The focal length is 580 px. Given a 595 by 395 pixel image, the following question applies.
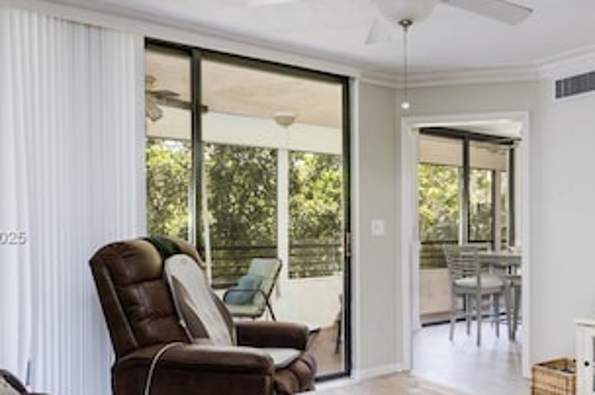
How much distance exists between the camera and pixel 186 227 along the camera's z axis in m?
3.97

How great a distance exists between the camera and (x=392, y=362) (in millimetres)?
4621

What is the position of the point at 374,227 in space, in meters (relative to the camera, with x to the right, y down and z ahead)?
(0.64, 0.25, 4.62)

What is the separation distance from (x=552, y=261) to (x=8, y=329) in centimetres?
351

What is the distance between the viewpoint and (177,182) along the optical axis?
3968mm

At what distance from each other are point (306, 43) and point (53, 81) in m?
1.53

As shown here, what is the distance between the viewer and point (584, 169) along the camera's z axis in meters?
3.88

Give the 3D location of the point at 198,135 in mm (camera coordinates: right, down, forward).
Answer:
(-613, -393, 4022)

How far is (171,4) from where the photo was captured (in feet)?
11.4

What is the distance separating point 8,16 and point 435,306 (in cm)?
528

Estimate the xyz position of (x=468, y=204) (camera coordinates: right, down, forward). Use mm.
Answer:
(2128, 83, 6896)

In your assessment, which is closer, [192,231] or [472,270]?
[192,231]

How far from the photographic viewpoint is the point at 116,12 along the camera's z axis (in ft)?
12.0

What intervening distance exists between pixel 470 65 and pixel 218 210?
7.15 ft

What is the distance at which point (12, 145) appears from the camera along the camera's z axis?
3.44m

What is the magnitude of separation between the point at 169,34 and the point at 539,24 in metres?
2.28

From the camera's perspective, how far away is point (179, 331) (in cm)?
325

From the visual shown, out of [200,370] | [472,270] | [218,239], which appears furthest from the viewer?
[472,270]

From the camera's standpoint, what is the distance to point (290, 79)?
4.45 meters

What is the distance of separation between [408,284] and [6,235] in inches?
110

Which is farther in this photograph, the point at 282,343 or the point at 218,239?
the point at 218,239

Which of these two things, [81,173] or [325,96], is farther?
[325,96]

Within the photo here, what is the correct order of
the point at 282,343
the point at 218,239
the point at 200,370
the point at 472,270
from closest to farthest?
the point at 200,370 < the point at 282,343 < the point at 218,239 < the point at 472,270
